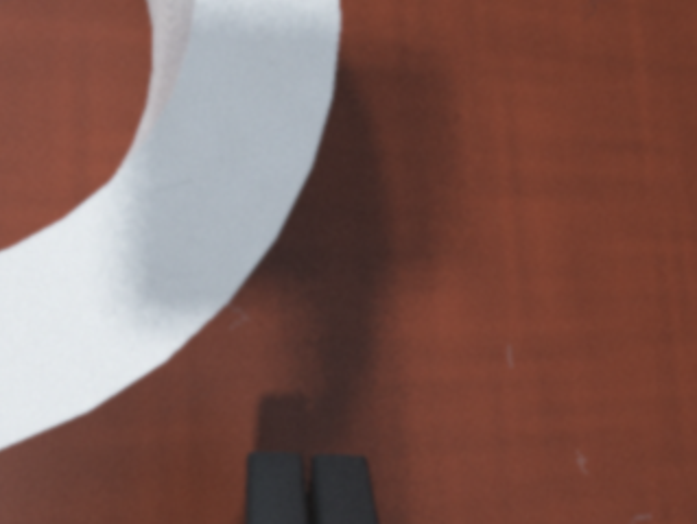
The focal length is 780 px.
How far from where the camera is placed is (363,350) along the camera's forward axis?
0.405ft

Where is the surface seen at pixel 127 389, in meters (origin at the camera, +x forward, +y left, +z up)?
(0.106, 0.031, -0.018)

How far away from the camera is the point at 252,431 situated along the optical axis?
11.4 cm

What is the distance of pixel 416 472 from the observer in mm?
125

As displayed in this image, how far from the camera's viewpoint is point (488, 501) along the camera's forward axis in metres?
0.130

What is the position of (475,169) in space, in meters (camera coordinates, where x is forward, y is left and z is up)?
(0.137, -0.021, 0.016)

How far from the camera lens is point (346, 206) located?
0.125m

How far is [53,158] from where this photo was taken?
105 mm

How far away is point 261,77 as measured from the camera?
3.71 inches

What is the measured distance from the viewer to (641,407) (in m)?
0.147

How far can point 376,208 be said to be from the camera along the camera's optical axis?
0.418 ft
